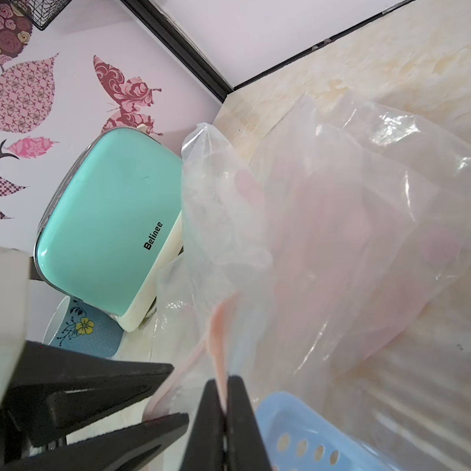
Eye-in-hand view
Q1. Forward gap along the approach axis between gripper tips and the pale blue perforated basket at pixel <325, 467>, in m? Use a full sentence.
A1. The remaining forward travel before the fingers are even with the pale blue perforated basket at pixel <325, 467> is 0.032 metres.

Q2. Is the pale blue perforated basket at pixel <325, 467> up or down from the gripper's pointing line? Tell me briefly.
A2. The gripper should go down.

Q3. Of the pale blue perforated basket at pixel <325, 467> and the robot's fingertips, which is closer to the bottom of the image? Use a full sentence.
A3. The pale blue perforated basket at pixel <325, 467> is closer to the bottom edge than the robot's fingertips.

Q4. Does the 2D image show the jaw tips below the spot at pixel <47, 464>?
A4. No.

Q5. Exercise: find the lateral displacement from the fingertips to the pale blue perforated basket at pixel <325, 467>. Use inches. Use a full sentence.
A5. The lateral shift required before the jaws line up with the pale blue perforated basket at pixel <325, 467> is 2.2 inches to the right.

